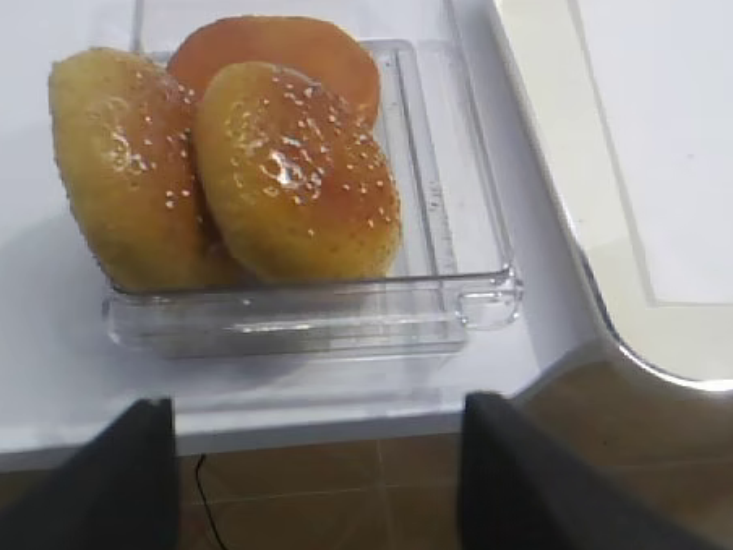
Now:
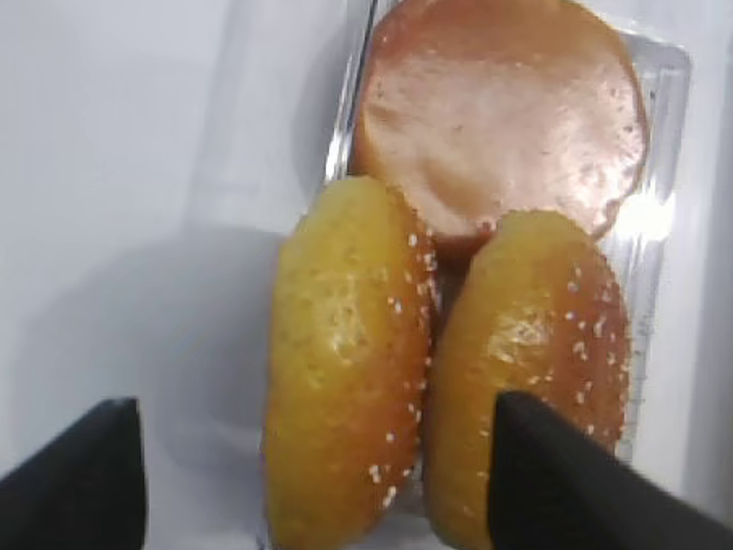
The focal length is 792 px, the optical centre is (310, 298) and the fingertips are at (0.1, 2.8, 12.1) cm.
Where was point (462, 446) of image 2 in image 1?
[224, 182]
